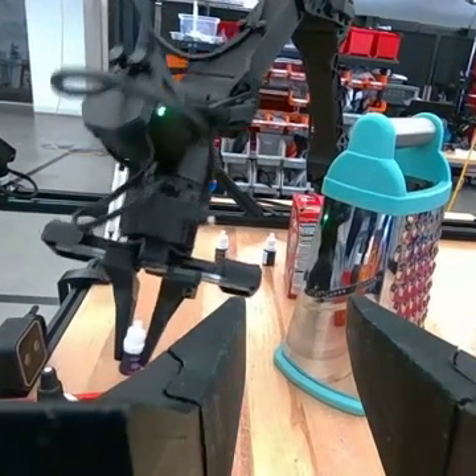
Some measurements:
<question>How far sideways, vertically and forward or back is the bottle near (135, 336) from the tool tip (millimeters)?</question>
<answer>left 107 millimeters, down 141 millimeters, forward 203 millimeters</answer>
